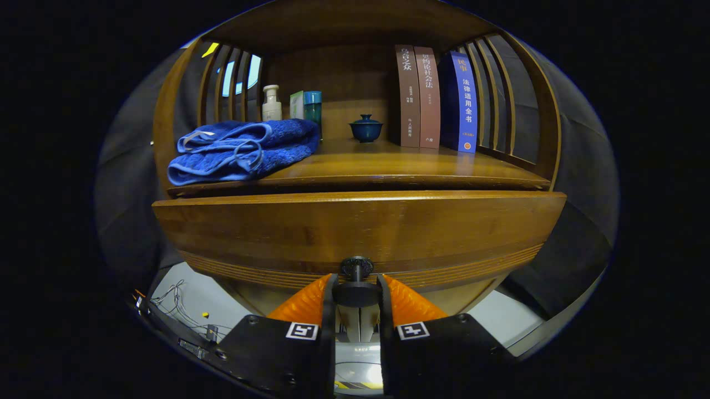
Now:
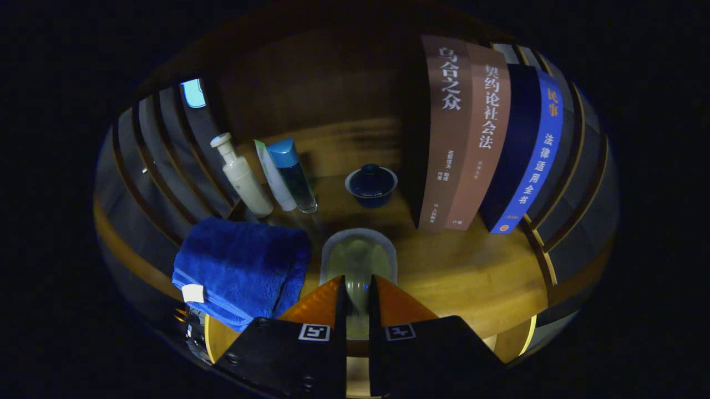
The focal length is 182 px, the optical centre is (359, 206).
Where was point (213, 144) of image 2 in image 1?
[267, 87]
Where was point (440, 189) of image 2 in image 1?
[410, 108]
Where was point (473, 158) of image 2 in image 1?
[425, 92]
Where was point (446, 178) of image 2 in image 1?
[412, 100]
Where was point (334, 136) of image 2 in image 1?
[341, 109]
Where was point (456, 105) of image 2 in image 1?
[409, 68]
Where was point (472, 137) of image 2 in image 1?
[420, 81]
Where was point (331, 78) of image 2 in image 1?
[346, 75]
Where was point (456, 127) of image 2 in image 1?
[411, 77]
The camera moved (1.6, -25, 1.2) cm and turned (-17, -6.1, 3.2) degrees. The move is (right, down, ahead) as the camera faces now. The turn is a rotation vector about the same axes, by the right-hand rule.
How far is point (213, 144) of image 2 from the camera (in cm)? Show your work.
Same point in image 1: (267, 87)
Lens distortion: too large to triangulate
Depth: about 17.9 cm
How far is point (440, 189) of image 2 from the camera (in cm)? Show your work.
Same point in image 1: (410, 108)
Lens distortion: too large to triangulate
Depth: about 17.7 cm
